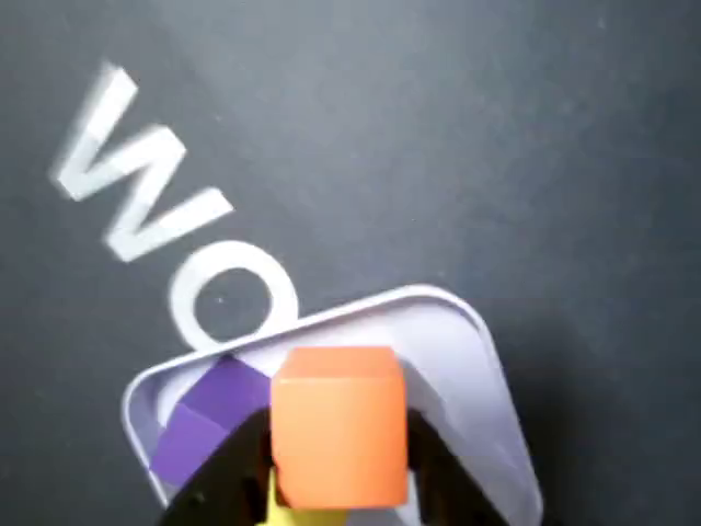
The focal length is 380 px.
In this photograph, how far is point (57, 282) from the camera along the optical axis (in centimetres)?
14.4

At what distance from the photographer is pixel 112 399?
14.9 cm

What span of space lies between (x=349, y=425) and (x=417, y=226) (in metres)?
0.061

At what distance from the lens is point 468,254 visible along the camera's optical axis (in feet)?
0.388

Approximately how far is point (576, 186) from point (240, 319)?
115mm

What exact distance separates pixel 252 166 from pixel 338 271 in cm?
4.4

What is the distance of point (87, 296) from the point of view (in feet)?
0.471

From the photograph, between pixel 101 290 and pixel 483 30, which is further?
pixel 101 290

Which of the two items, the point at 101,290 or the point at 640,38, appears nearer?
the point at 640,38

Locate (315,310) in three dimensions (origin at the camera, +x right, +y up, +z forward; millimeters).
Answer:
(-11, -15, 130)

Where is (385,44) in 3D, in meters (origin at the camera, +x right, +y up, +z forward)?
(0.011, 0.066, 0.112)

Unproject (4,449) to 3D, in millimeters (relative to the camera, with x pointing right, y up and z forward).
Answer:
(-150, -79, 161)

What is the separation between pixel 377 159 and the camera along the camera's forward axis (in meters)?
0.117

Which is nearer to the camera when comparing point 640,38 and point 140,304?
point 640,38

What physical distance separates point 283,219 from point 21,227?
0.331 feet

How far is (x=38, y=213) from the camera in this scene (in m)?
0.138

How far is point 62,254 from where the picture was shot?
141 millimetres

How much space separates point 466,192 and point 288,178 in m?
0.056

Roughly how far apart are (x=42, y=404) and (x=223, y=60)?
0.153 metres

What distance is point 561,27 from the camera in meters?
0.105

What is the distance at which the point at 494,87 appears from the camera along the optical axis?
11.0 cm
